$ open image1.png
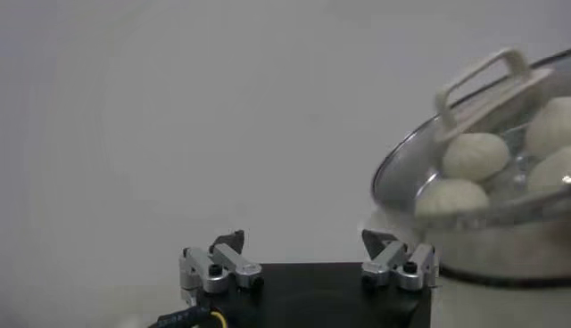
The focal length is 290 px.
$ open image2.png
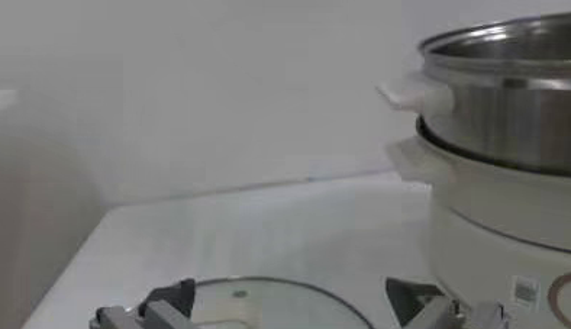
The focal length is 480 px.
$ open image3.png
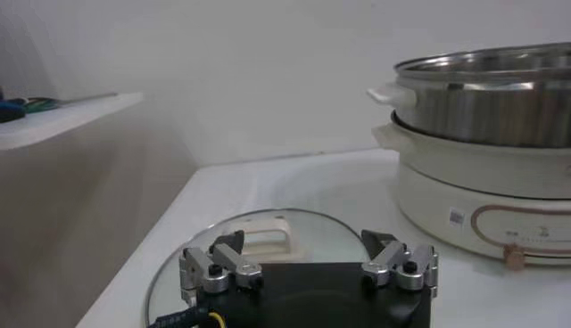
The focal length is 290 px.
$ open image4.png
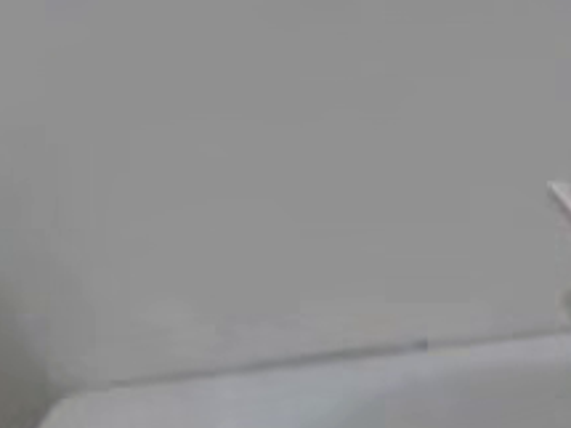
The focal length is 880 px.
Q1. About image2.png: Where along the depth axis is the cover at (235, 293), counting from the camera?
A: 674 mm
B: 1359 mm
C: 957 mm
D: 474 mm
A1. D

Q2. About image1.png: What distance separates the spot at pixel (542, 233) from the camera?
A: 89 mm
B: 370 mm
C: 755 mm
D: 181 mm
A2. D

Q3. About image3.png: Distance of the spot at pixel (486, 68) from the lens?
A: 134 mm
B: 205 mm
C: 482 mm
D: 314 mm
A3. C

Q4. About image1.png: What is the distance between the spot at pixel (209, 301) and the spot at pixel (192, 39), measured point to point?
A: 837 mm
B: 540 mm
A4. B

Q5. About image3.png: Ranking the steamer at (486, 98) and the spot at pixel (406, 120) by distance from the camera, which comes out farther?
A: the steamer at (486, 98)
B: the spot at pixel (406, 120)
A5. B

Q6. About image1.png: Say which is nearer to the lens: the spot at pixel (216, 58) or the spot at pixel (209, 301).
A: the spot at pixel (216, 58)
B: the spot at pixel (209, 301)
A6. B

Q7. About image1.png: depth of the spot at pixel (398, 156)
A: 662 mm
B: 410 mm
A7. B

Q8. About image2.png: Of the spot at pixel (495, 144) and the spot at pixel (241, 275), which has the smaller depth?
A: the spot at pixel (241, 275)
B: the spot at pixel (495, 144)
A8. B

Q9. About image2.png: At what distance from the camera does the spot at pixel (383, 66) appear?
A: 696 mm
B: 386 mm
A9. A

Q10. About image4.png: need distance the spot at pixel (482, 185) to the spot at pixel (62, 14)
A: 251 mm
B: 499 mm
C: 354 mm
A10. C

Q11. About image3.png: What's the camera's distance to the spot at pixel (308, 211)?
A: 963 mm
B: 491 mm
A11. B

